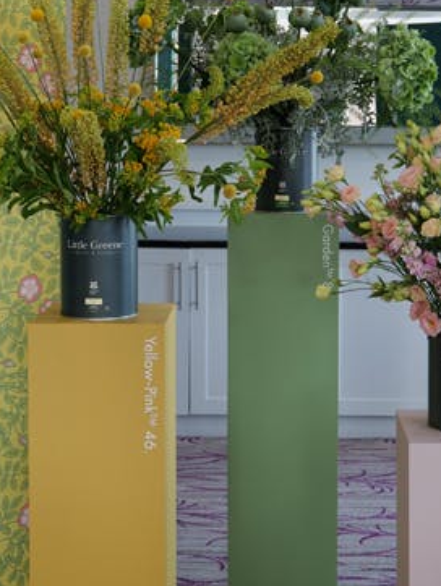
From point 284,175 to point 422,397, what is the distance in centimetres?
265

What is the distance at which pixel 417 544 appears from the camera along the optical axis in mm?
2433

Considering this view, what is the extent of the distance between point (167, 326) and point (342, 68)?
0.96 m

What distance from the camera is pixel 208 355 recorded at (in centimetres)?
576

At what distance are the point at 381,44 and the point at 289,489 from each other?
1226 millimetres

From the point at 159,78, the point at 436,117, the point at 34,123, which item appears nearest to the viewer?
the point at 34,123

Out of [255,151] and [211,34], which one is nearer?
[255,151]

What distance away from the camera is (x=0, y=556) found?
352 centimetres

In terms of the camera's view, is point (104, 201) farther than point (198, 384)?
No

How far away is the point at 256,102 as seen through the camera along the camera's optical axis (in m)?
2.69

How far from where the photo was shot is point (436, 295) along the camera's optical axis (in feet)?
8.11

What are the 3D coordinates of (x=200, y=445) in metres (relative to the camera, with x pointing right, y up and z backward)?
(-0.09, -0.72, -5.78)

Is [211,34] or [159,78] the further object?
[159,78]

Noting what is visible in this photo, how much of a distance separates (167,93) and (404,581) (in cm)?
116

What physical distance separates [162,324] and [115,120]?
0.45 metres

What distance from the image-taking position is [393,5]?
6.14 meters

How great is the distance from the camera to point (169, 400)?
9.05 feet

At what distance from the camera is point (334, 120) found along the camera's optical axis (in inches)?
131

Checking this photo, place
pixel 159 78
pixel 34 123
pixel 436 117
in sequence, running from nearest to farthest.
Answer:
pixel 34 123, pixel 436 117, pixel 159 78

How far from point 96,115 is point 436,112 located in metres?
1.02

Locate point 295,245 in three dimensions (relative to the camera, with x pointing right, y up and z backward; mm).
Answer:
(203, 129, -3279)

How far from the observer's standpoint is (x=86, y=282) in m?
2.70

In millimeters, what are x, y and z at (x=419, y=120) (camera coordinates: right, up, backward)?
(888, 772, -5413)
